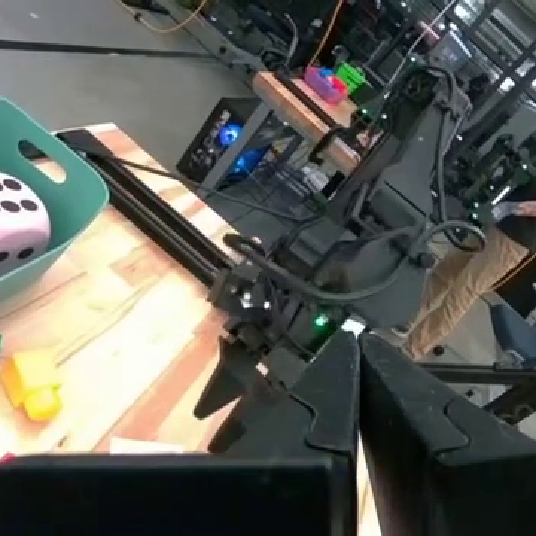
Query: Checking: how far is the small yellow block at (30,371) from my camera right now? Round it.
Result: 41 centimeters
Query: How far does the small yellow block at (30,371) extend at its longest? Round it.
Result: 6 centimeters
